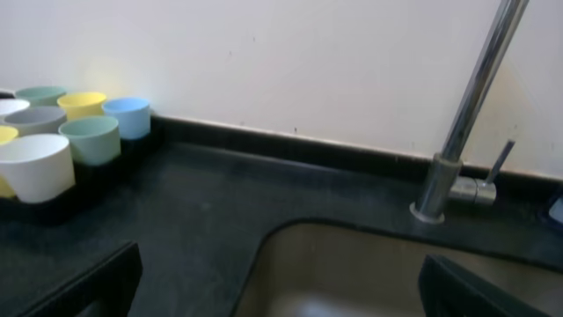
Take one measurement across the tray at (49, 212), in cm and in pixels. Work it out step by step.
Physical size ≈ 6.4 cm
Opposite edges: (75, 162), (95, 202)
Size in pixels = √((95 - 75)² + (202 - 162)²) = 45 px
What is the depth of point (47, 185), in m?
0.35
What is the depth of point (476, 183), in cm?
39.9
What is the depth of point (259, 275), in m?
0.33
